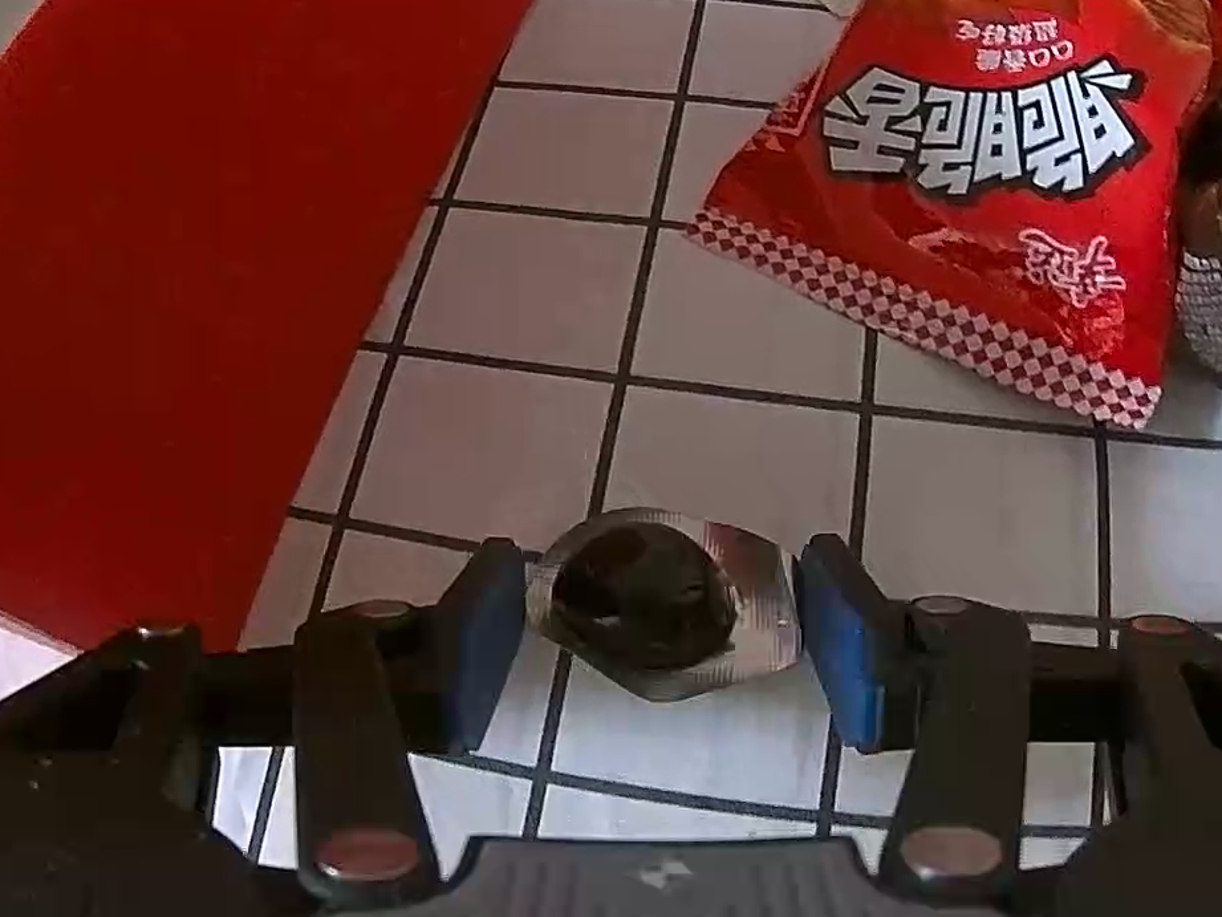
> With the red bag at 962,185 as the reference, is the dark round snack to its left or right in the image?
left
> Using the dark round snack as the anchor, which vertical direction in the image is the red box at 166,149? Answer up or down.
up
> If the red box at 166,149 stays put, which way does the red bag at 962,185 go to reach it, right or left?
left
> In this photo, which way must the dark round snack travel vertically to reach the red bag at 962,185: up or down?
up
